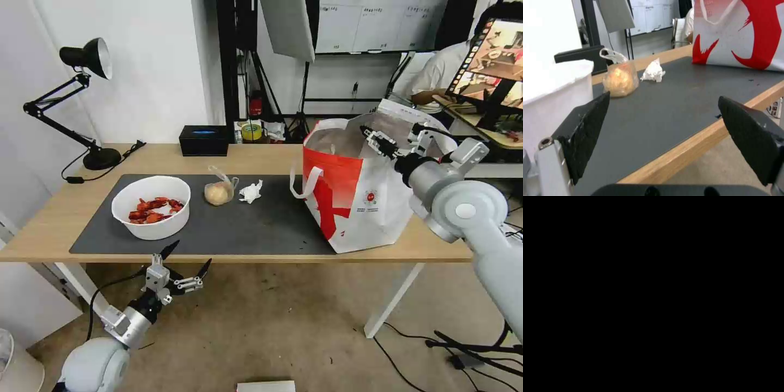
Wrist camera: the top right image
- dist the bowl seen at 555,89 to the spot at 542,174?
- 12.0 cm
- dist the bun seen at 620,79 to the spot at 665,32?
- 316.8 cm
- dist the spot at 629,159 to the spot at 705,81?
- 27.5 cm
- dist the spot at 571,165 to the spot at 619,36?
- 290.6 cm
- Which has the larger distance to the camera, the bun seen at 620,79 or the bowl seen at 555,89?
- the bun
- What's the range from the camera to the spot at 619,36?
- 273.1 cm
